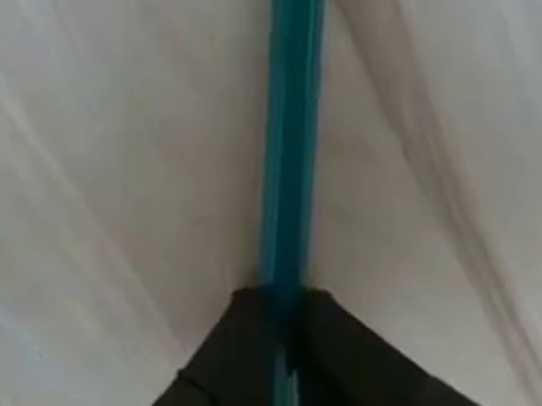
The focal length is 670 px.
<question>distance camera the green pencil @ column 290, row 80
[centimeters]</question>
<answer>8.9 cm</answer>
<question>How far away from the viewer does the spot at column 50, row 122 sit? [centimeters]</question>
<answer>8.9 cm</answer>
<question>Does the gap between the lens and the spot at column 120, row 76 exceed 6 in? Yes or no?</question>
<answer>No</answer>
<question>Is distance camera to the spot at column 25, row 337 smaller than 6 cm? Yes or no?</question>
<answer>No</answer>
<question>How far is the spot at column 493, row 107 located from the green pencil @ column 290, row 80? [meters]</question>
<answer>0.028 m</answer>
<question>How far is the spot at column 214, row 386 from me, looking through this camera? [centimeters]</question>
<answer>7.2 cm</answer>
